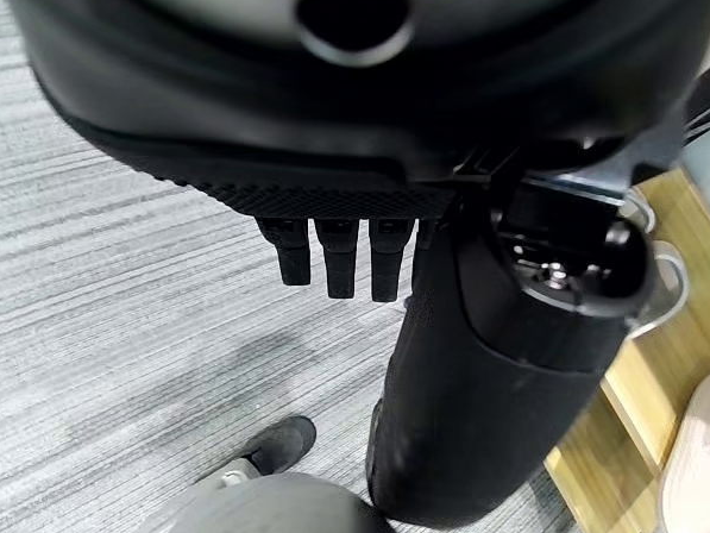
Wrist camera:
**what depth is the point at [154, 156] at
Measure in centimetres. Return JSON.**
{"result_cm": 6.0}

**does the camera sit more than 24 centimetres from the point at [327, 375]
Return JSON.**
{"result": true}

**Measure the straight-line distance from the point at [664, 211] to the point at [154, 156]. Measure in centimetres. Return JSON.**
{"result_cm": 58.7}

**Tell me how far into the scene the point at [351, 315] sits, measured from the camera. Measure in centimetres. Return JSON.**
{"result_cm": 60.8}

**Please report the distance between the lens and the point at [213, 363]. Measure in centimetres. Return JSON.**
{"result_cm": 52.8}

**What's the depth of the point at [32, 163] in this frame (centimetres)? Return JSON.**
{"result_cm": 53.5}

